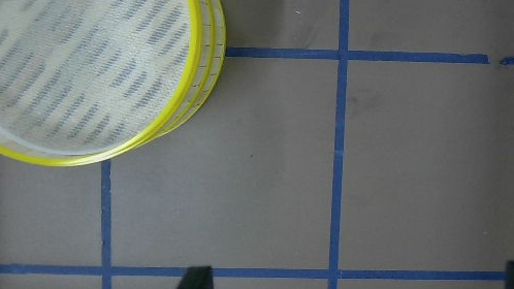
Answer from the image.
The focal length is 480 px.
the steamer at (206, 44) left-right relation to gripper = left
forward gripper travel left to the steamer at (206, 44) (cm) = 25.0
